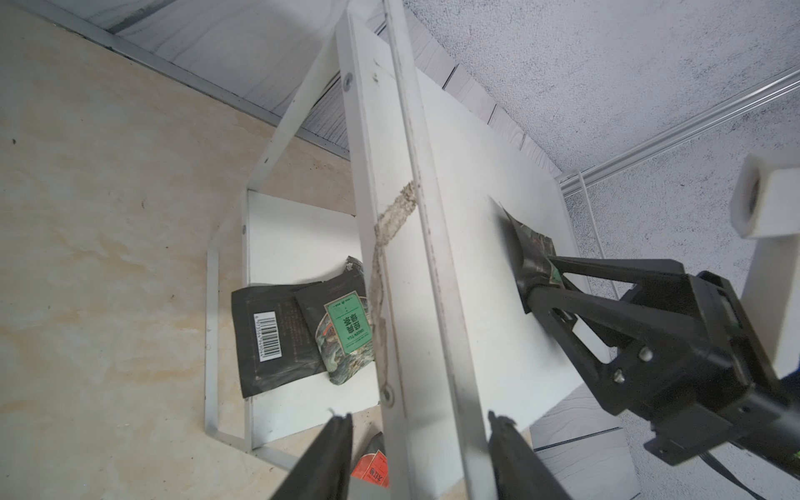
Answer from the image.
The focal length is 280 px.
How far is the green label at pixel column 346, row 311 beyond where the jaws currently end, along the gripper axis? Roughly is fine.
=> 16 cm
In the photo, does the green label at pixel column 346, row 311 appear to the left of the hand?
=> Yes
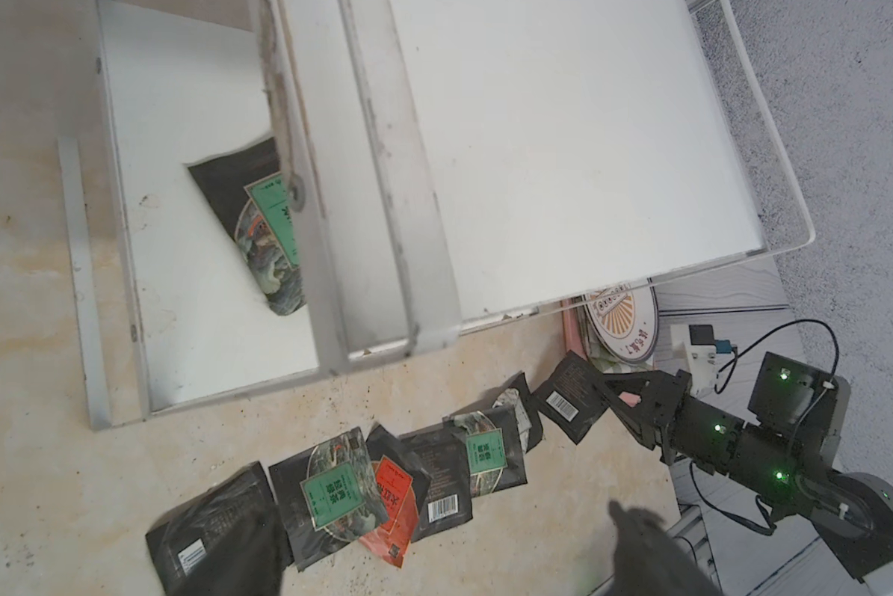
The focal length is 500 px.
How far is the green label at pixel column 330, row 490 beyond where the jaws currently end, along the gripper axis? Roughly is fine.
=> 22 cm
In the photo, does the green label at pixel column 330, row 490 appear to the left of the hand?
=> Yes
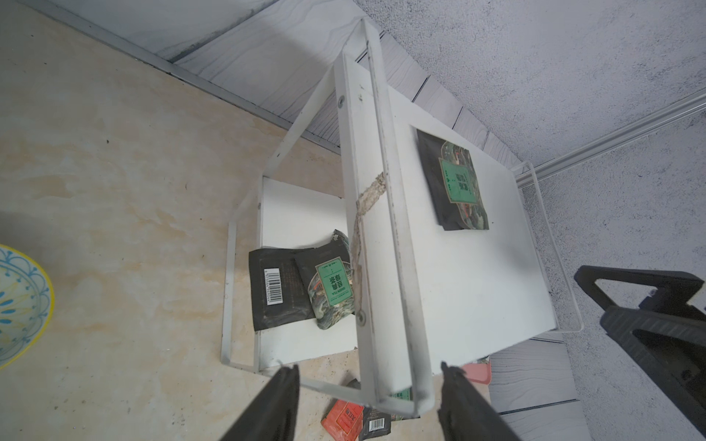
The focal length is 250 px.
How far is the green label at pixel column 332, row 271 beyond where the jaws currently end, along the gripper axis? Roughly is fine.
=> 19 cm
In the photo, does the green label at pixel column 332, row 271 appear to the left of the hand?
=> Yes
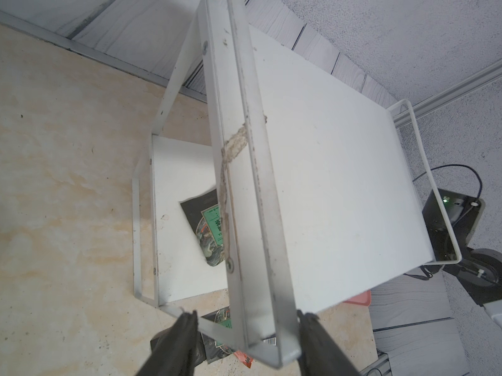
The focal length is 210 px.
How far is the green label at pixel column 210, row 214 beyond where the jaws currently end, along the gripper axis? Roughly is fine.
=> 18 cm
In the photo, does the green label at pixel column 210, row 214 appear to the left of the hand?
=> Yes
